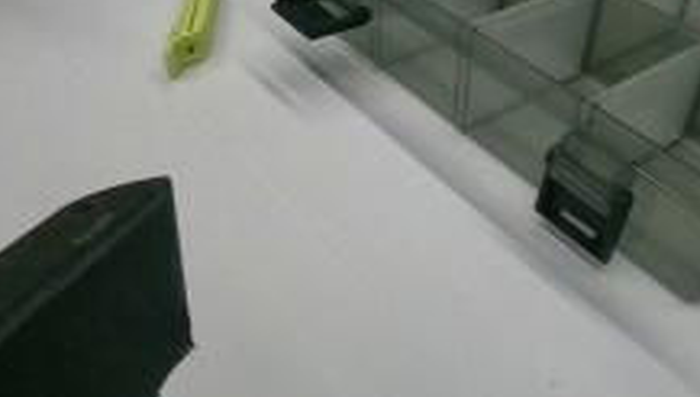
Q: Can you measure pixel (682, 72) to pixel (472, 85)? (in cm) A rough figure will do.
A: 7
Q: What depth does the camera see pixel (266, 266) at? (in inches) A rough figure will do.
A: 8
